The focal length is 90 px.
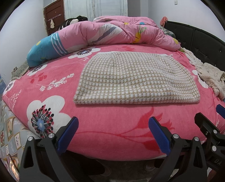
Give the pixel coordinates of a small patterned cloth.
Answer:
(19, 71)

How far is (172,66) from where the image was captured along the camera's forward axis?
31.1cm

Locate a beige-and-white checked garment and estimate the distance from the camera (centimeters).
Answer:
(135,80), 25.6 centimeters

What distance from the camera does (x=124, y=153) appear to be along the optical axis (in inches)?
6.51

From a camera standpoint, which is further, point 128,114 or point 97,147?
point 128,114

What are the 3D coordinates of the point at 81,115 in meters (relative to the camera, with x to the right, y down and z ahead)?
(-0.083, 0.060, 0.211)

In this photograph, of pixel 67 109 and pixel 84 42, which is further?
pixel 84 42

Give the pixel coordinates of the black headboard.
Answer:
(204,42)

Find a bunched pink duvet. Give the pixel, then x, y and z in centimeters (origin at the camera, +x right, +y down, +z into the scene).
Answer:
(112,32), at (0.1, -50.5, 58.3)

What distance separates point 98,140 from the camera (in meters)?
0.177

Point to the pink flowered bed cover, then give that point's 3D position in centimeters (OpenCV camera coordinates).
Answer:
(112, 133), at (0.0, 9.1, 18.2)

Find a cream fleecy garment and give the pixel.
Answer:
(211,75)

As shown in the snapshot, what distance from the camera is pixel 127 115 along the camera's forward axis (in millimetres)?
211

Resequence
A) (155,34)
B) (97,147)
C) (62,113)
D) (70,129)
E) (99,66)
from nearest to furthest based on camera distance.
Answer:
(70,129) → (97,147) → (62,113) → (99,66) → (155,34)

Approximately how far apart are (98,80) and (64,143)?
0.732ft

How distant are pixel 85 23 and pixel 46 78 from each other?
0.524 meters

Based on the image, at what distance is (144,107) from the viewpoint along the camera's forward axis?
0.224 metres

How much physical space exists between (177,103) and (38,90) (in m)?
0.560

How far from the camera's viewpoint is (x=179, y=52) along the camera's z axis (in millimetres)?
584

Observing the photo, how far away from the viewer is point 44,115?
20.2 centimetres

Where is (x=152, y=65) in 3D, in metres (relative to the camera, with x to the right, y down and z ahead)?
(0.145, -0.105, 0.283)

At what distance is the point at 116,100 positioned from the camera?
0.223m

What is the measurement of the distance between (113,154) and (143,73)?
250mm
